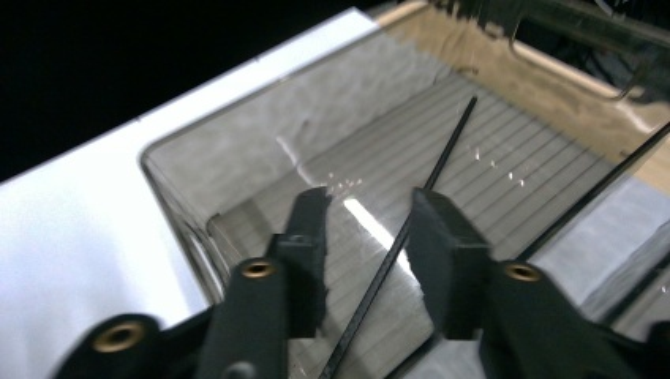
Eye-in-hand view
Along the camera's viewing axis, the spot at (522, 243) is 203 mm out.
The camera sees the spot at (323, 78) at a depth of 219 mm.
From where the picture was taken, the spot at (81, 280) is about 225 mm away.
